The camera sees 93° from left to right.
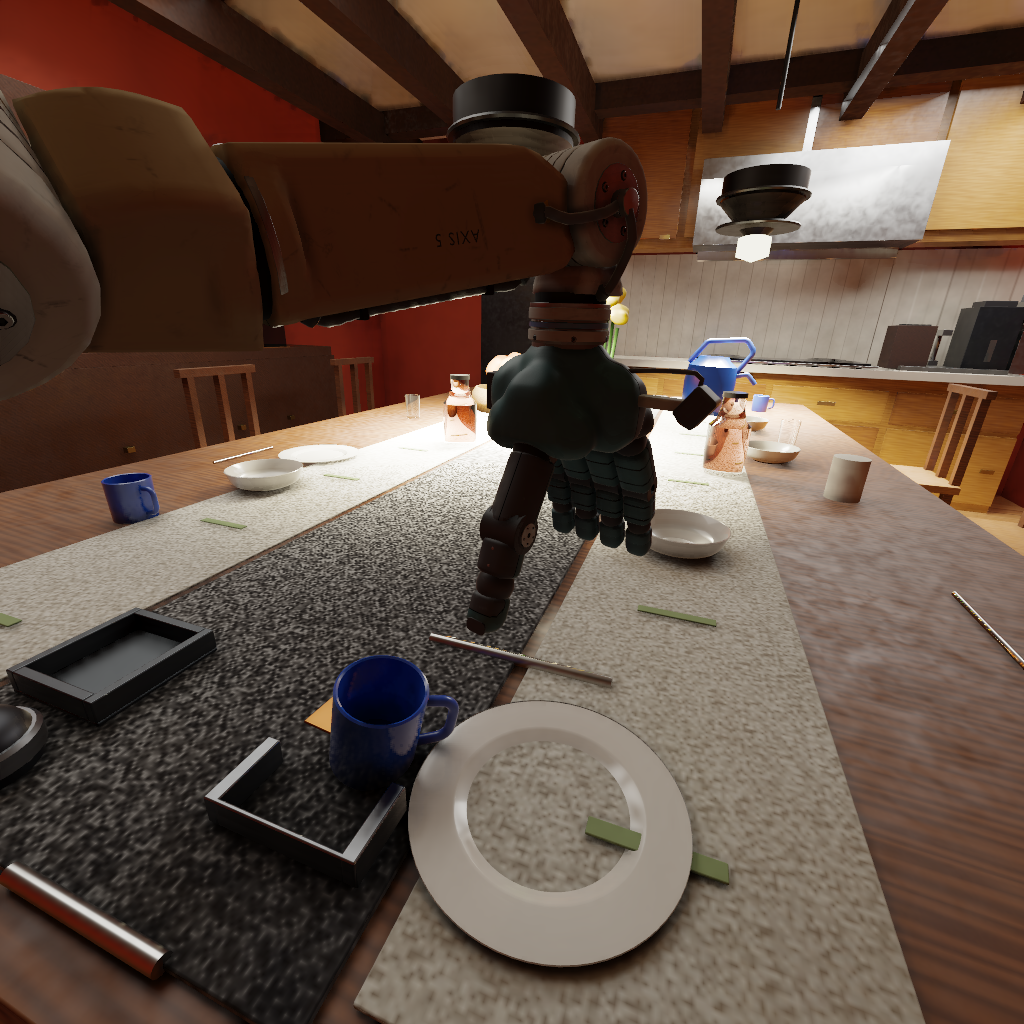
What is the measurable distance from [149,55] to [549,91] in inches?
122.61

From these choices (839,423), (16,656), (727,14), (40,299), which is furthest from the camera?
(839,423)

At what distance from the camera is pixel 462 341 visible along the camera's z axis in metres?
5.278

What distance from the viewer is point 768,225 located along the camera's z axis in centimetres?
255.6

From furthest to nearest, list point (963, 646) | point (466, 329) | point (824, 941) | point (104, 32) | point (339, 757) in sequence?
1. point (466, 329)
2. point (104, 32)
3. point (963, 646)
4. point (339, 757)
5. point (824, 941)

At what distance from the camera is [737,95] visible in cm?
330.1

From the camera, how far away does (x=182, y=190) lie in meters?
0.166

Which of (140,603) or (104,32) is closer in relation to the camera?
(140,603)

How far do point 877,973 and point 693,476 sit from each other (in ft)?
4.358

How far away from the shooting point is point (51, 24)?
8.415 feet

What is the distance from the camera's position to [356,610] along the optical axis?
0.767 m

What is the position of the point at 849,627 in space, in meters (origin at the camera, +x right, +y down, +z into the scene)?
(0.538, 0.184, 0.776)

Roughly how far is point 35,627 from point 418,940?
28.59 inches

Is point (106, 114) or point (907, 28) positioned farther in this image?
point (907, 28)

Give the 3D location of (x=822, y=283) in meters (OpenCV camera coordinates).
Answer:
(2.543, -1.871, 3.988)

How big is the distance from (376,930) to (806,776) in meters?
0.430

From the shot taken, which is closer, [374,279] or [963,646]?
[374,279]

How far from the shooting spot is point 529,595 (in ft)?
2.709

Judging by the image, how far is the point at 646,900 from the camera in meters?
0.381

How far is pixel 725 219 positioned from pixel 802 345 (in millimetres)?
1270

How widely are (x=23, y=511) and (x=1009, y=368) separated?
5.232m

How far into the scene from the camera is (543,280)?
1.154 ft

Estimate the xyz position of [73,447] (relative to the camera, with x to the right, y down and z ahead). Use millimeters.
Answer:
(-2197, -323, 2440)
